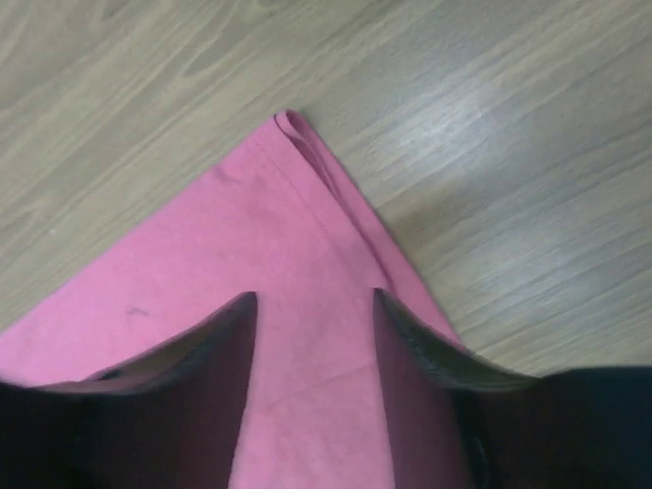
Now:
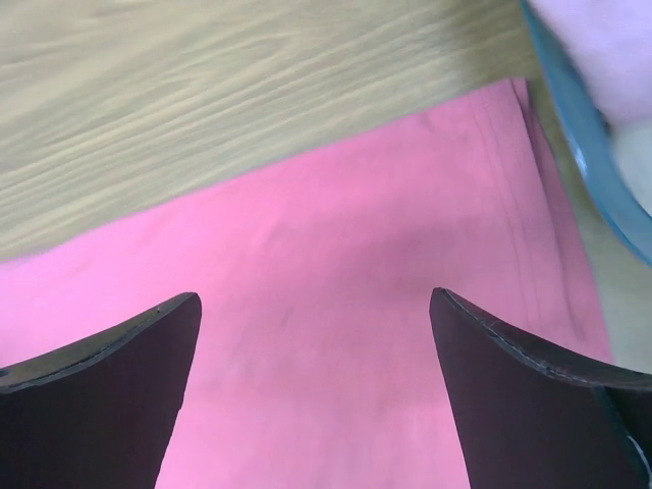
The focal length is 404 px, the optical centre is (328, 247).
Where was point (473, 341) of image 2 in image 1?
on the gripper
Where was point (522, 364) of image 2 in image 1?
on the gripper
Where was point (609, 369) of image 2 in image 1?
on the gripper
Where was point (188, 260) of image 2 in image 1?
out of view
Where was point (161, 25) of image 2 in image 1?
out of view
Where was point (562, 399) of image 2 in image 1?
on the gripper
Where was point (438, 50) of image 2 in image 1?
out of view
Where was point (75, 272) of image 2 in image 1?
out of view
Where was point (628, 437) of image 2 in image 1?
on the gripper
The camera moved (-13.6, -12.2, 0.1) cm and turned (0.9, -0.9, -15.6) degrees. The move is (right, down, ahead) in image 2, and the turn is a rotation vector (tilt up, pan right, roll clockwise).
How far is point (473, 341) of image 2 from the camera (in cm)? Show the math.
Match in image 1: it moves with the camera, so can't triangulate
Depth ≈ 10.6 cm
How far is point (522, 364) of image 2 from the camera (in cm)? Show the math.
Match in image 1: it moves with the camera, so can't triangulate
Depth ≈ 7.9 cm
